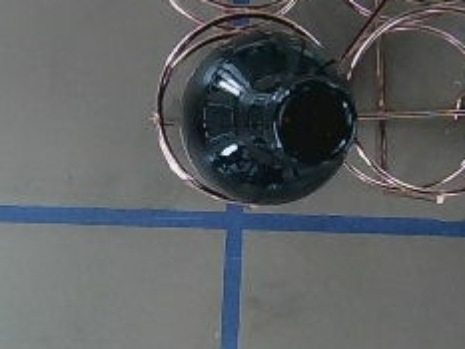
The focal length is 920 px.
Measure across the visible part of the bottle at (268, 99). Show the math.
Real size ≈ 7.2 cm
Edge pixels: (268, 28), (268, 202)
Size in pixels = 202 − 28 = 174 px
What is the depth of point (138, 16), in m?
0.527
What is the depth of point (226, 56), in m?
0.378
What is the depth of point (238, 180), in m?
0.367
